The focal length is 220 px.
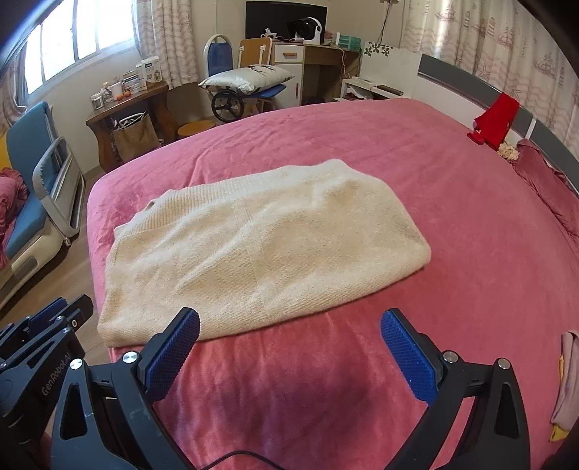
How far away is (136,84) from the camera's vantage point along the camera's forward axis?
98.6 cm

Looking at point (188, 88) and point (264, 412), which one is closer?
point (264, 412)

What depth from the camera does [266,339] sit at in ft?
0.77

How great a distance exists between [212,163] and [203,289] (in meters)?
0.32

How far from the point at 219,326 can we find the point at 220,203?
17.5cm

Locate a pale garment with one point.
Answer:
[565, 380]

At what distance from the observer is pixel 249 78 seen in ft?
3.12

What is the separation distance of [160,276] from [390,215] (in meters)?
0.33

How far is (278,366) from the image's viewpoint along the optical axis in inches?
8.35

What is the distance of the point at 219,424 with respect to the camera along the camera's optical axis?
0.536 ft

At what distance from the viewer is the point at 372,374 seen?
0.21 meters

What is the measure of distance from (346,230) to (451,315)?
206mm

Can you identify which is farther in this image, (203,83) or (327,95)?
(327,95)

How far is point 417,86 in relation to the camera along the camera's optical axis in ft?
4.34

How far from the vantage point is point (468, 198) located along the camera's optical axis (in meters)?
0.45

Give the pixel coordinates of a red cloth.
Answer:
[495,121]

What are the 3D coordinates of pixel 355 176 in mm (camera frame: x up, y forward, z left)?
(95, 345, -106)

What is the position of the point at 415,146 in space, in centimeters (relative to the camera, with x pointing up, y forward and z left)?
(29.4, 60.9, -41.1)

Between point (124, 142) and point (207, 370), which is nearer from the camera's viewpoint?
point (207, 370)
